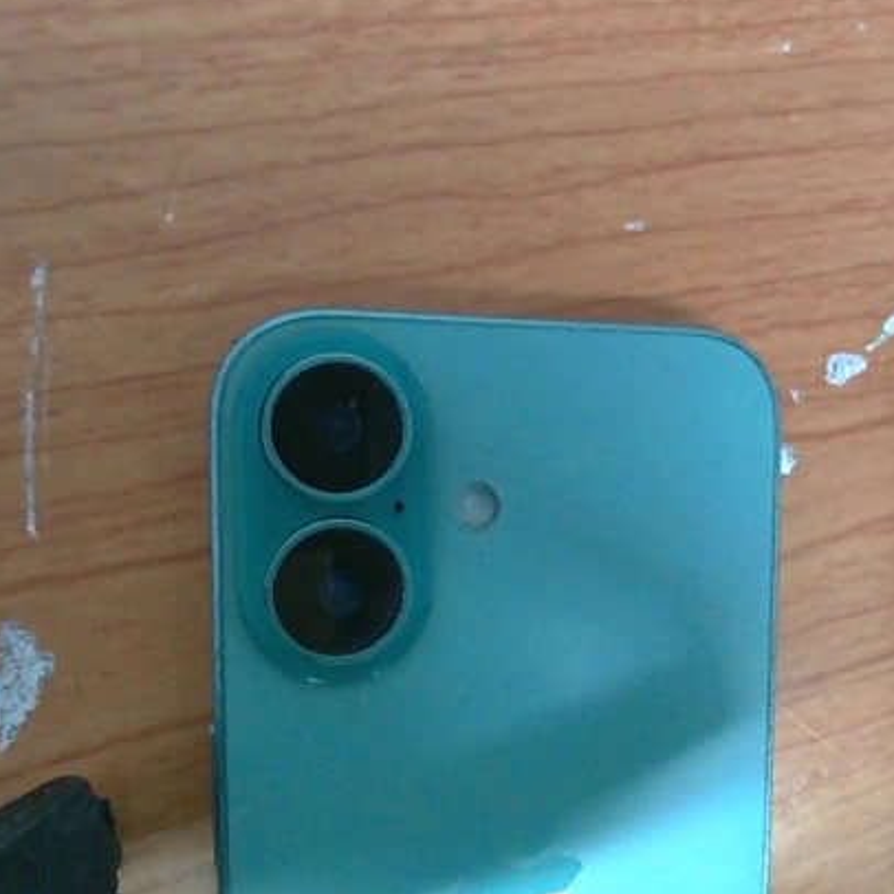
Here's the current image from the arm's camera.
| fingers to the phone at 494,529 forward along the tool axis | 20 mm. |
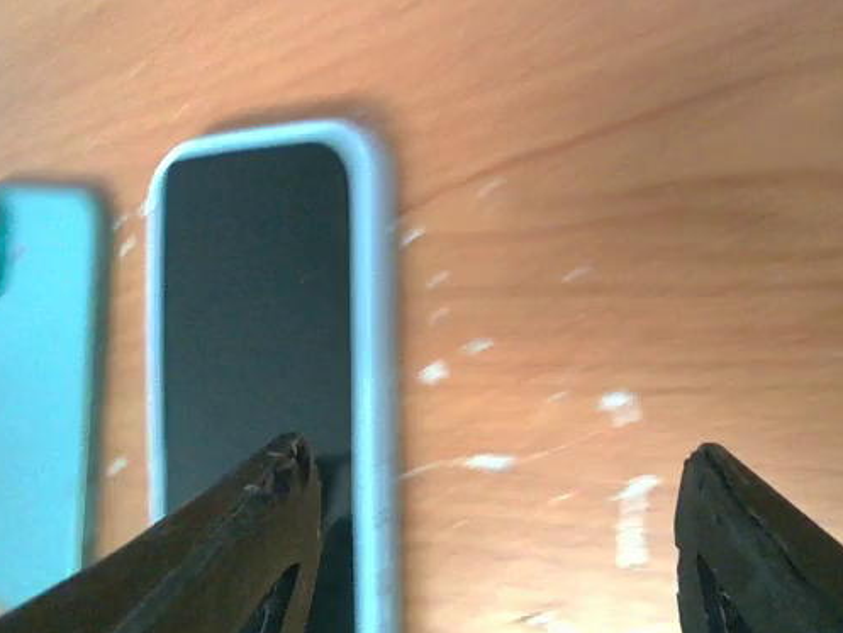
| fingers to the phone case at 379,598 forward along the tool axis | 27 mm. |
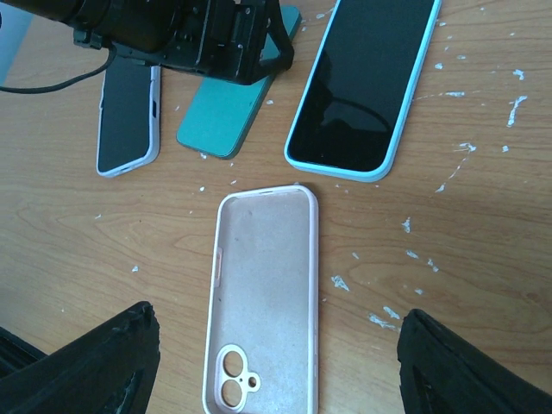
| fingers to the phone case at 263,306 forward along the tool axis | 98 mm. |
